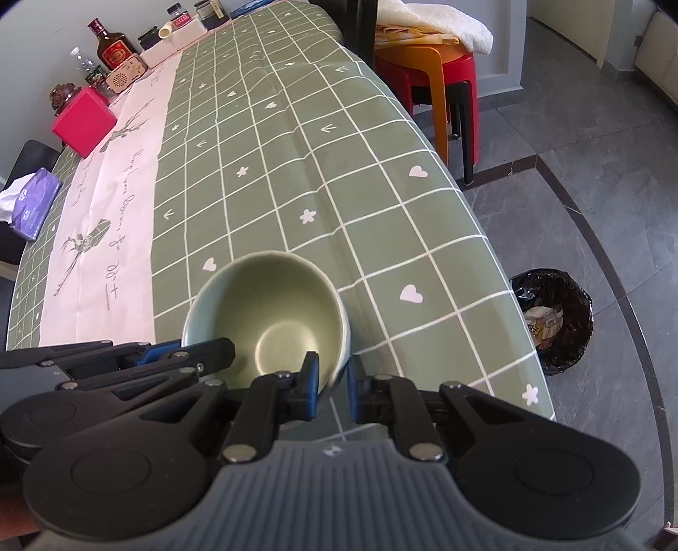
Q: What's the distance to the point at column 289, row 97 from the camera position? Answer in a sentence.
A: In this image, the depth of the point at column 289, row 97 is roughly 32.8 cm.
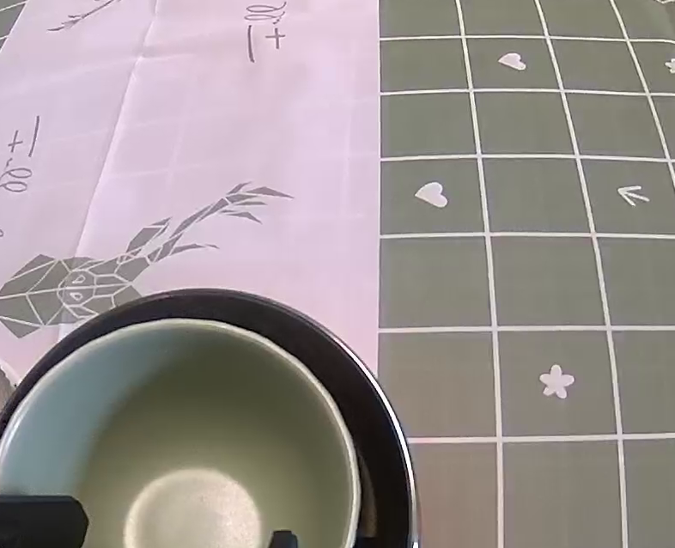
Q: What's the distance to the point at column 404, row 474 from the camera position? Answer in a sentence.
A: In this image, the depth of the point at column 404, row 474 is roughly 13.5 cm.
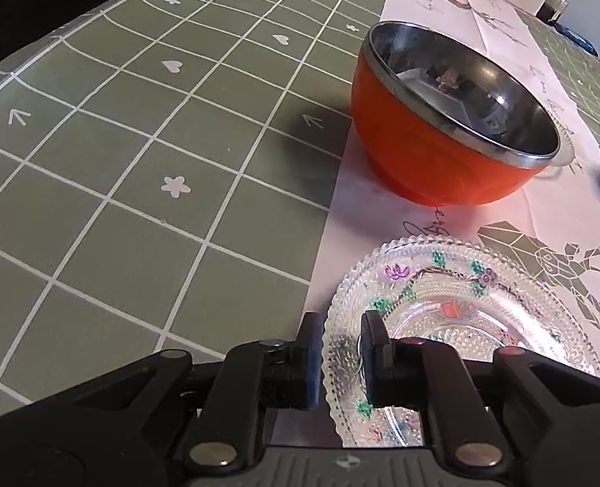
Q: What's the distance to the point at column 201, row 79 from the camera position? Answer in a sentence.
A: In this image, the depth of the point at column 201, row 79 is roughly 26.6 cm.
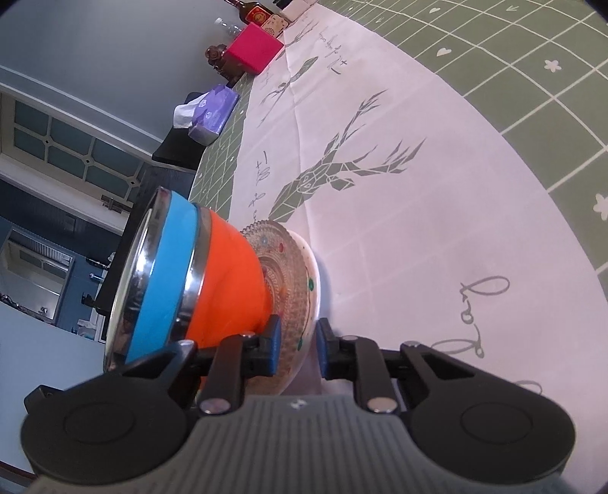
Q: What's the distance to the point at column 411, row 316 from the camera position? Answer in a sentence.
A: In this image, the depth of the point at column 411, row 316 is roughly 13.3 cm.
